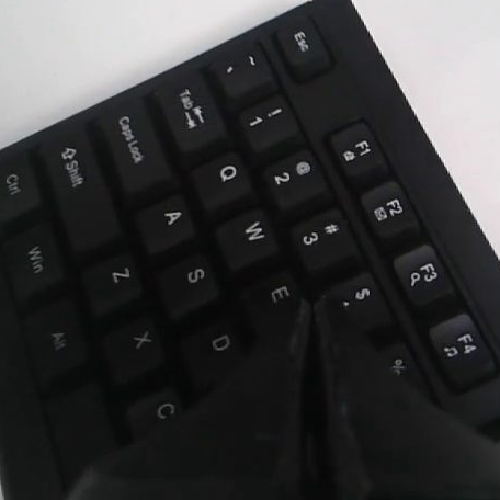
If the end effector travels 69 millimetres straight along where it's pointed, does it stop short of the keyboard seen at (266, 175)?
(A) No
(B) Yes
(A)
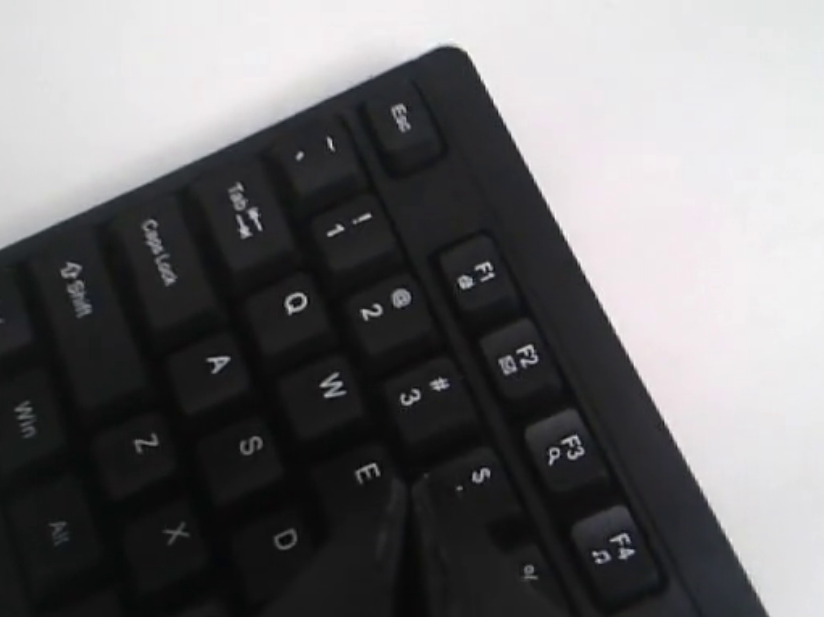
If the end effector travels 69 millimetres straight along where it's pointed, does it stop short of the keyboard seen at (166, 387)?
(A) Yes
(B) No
(B)
